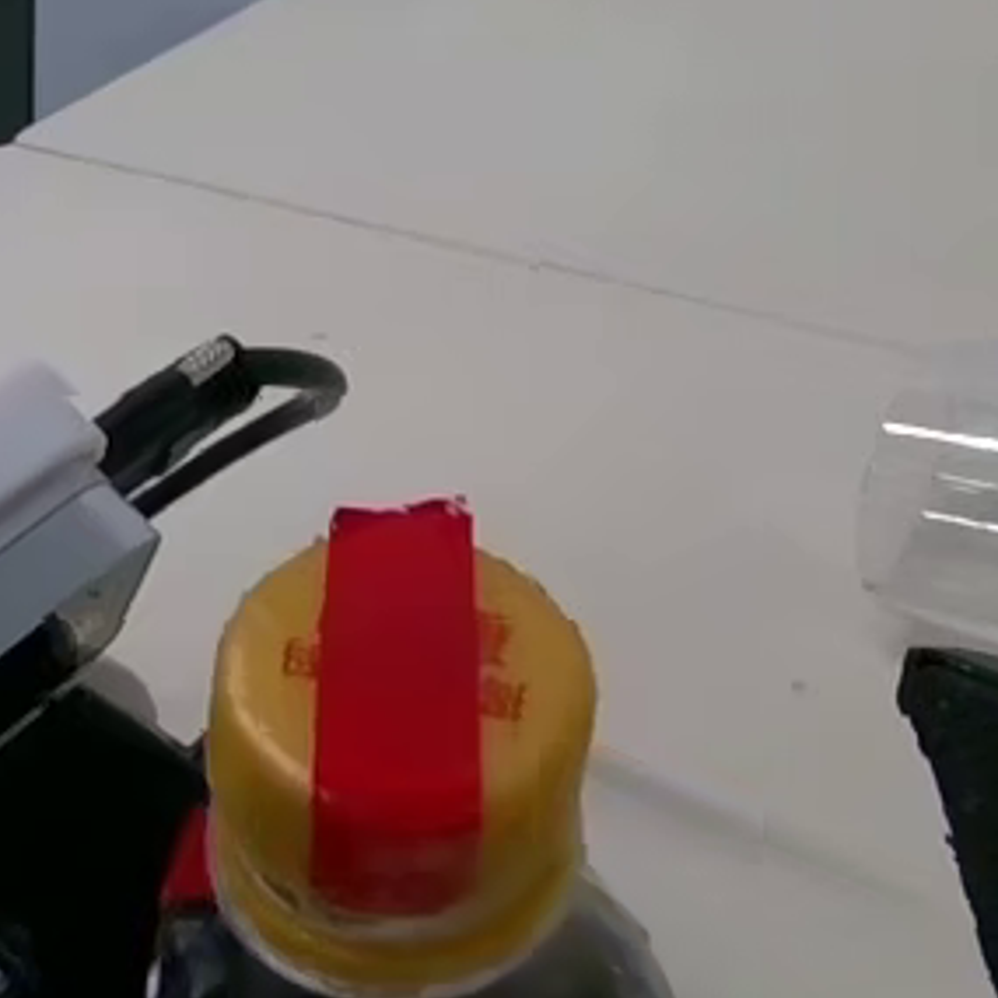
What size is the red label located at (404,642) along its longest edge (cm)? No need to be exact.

That's around 3 cm.

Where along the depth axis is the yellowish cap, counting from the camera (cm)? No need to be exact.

That's 10 cm.

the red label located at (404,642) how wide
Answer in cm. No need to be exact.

About 1 cm across.

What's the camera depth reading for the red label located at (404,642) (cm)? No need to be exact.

Its depth is about 10 cm.

